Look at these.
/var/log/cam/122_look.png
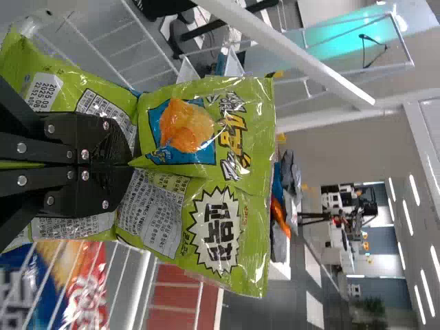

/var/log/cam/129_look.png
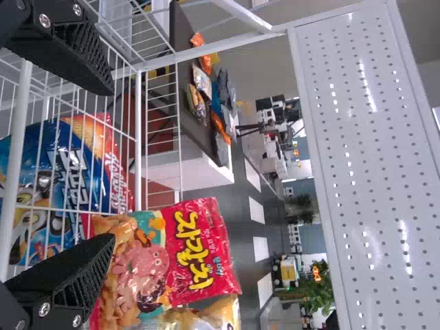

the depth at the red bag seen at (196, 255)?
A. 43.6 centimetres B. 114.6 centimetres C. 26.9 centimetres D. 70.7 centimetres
A.
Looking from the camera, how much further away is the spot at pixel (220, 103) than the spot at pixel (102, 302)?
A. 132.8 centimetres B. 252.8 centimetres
A.
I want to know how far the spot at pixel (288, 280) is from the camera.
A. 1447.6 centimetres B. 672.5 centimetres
B.
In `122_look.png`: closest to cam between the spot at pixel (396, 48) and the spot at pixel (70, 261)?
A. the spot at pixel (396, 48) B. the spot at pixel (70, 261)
B.
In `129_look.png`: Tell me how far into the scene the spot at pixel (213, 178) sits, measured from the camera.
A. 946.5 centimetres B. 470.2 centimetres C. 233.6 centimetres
C.
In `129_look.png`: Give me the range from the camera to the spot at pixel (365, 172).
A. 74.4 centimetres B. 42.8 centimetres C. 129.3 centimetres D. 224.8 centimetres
B.
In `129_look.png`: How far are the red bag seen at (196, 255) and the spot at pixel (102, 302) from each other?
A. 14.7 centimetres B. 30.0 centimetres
A.
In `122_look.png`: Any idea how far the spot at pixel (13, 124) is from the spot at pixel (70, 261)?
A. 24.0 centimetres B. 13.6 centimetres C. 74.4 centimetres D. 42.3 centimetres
A.
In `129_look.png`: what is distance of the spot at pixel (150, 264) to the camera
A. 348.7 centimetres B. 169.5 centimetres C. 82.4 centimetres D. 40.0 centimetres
D.
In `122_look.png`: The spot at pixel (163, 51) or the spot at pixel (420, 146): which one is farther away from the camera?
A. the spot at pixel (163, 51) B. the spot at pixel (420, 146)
A.
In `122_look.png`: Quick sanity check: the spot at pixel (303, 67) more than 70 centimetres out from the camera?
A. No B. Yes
A.
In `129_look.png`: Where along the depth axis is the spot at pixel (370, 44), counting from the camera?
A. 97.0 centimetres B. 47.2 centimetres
B.
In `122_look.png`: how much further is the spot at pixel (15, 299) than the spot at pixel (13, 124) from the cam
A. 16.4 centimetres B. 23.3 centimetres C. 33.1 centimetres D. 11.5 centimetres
A.
